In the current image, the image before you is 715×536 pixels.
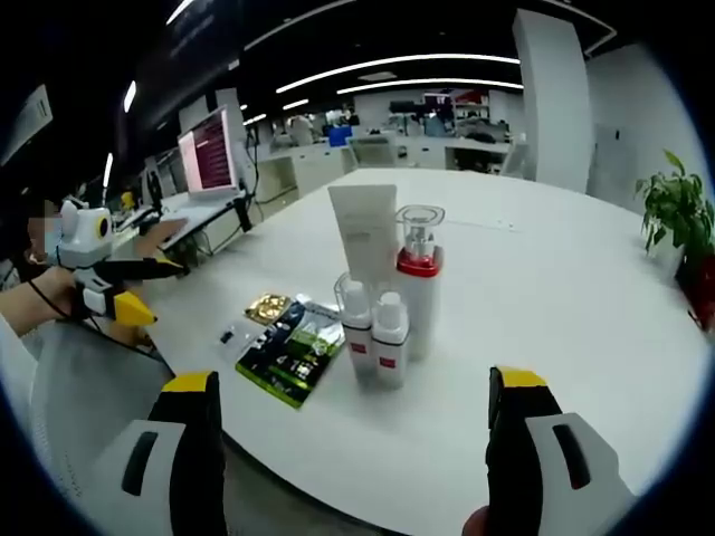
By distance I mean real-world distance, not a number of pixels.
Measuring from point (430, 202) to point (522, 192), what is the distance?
0.410 metres

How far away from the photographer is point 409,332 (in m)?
0.231

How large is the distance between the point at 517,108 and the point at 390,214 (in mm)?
5896

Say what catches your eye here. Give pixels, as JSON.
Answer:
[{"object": "desk", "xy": [559, 290]}]

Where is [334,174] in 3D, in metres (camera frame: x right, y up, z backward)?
(-0.218, 1.106, -2.610)

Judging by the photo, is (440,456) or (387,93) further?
(387,93)

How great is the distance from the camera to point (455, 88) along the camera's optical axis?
3783 mm

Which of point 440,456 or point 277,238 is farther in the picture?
point 277,238

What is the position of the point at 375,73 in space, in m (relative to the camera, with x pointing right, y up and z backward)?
(0.512, 4.440, -3.978)

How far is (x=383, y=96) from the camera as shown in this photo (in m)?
4.418

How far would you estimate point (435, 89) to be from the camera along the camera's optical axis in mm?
3968

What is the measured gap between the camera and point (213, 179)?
564 mm

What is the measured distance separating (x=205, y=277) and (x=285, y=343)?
338 mm

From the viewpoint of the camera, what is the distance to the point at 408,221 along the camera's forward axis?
182 millimetres

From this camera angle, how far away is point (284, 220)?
0.704 meters

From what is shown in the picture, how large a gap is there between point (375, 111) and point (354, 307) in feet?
19.308

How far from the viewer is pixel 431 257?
0.189m
